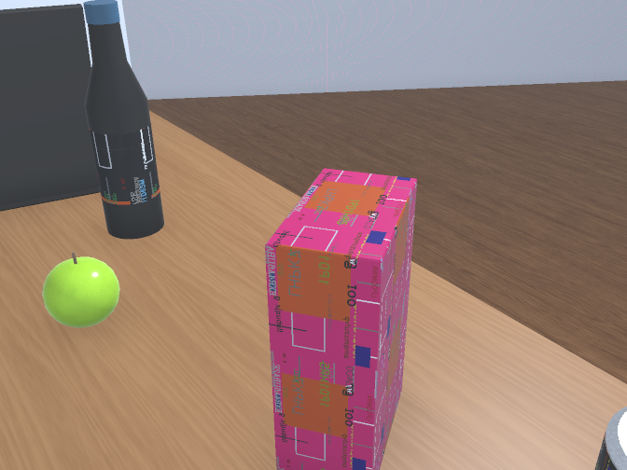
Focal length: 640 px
camera range to the bottle at x=120, y=131: 61.9 centimeters
distance from the bottle at x=120, y=131 to the box at x=340, y=319: 38.1 centimeters
range to pixel x=83, y=165: 74.5 centimeters
